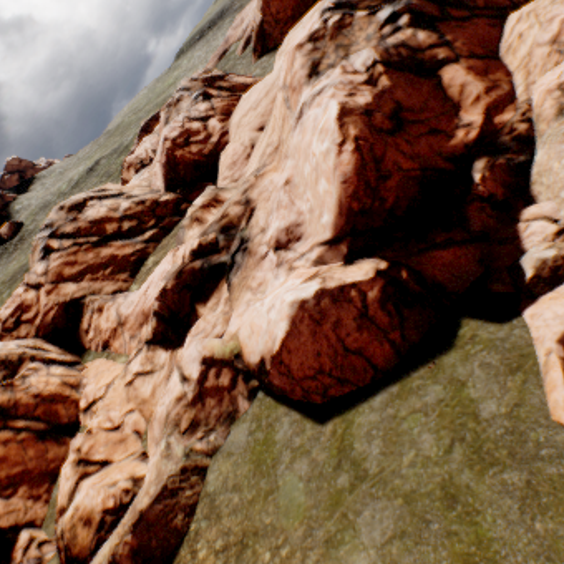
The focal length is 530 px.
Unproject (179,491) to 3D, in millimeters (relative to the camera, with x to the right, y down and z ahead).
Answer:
(-3491, 6635, 18218)

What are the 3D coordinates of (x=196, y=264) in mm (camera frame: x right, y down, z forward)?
(-4168, -932, 25008)

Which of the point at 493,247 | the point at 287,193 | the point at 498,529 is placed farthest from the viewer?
the point at 287,193

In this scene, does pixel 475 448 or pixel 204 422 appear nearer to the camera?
pixel 475 448

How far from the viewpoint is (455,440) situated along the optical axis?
1378cm

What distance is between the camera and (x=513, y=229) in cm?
1573

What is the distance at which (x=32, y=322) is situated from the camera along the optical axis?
1405 inches

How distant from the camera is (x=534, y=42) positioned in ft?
56.2

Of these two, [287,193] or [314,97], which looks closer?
[314,97]

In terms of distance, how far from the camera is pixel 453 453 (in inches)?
536

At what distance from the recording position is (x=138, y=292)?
31429mm

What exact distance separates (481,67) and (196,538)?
17474 mm

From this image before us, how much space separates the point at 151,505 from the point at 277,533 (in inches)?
190

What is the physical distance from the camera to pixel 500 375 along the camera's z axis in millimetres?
14016

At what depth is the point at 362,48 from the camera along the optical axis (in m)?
20.5

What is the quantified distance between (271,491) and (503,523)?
6.36 m

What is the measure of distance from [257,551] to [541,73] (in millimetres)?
15953

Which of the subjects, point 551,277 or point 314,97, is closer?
point 551,277

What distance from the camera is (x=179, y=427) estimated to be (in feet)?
65.7

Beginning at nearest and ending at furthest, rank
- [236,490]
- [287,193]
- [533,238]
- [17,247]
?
[533,238]
[236,490]
[287,193]
[17,247]

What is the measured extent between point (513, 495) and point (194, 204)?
21965 millimetres

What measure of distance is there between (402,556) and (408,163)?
1039cm

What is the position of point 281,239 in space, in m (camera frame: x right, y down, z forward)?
(-0.18, -1.82, 21.62)
